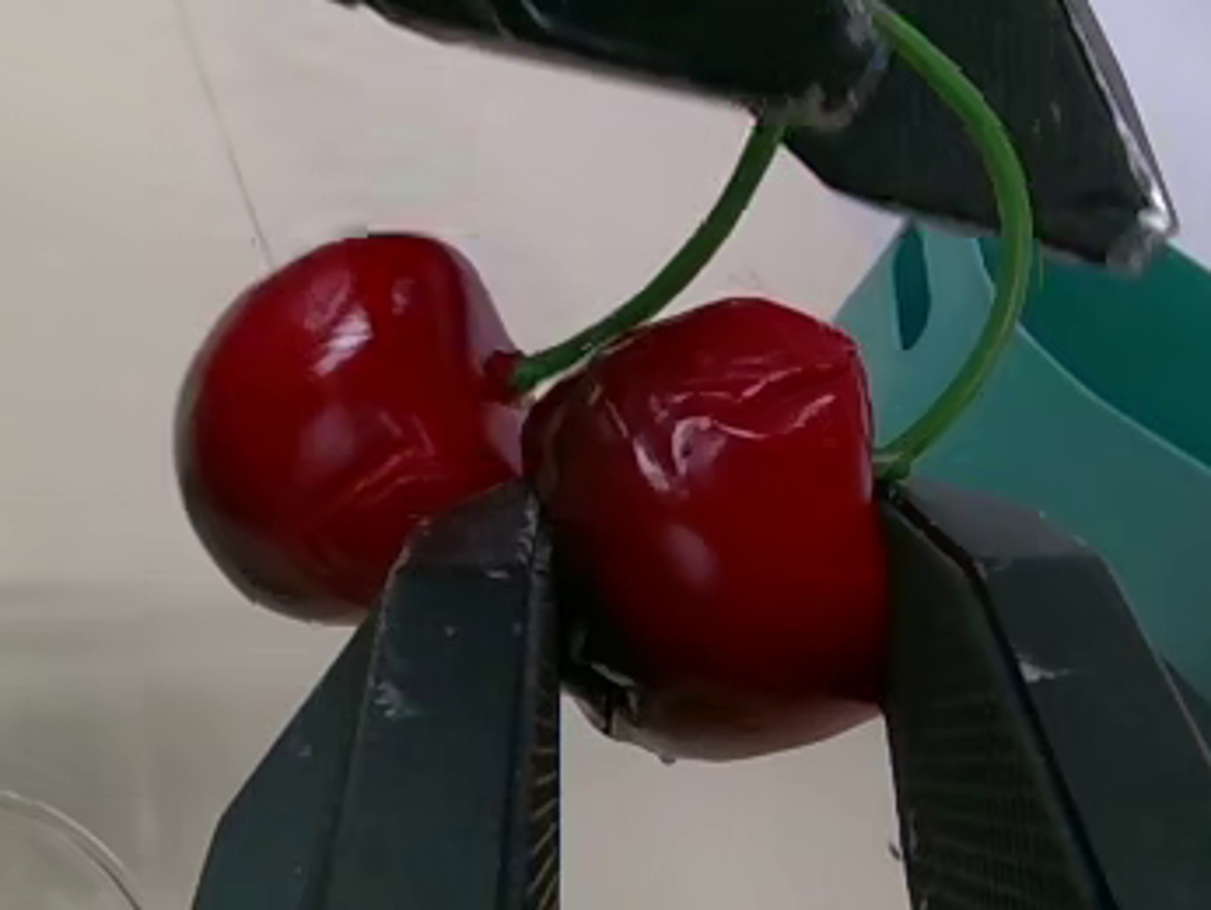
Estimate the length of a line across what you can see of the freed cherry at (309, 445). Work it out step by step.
True size ≈ 2.9 cm
Opposite edges: (203, 542), (483, 289)
Size in the image = sqrt((483 - 203)^2 + (542 - 289)^2) = 377 px
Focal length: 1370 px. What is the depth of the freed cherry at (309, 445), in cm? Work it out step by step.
Distance = focal length * true size / size in the image = 1370 * 2.9 / 377 = 10.5 cm
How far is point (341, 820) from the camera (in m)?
0.063
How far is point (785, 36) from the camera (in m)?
0.086
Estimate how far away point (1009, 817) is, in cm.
6.6
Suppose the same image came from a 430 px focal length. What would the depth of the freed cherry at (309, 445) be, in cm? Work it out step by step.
Distance = focal length * true size / size in the image = 430 * 2.9 / 377 = 3.3 cm
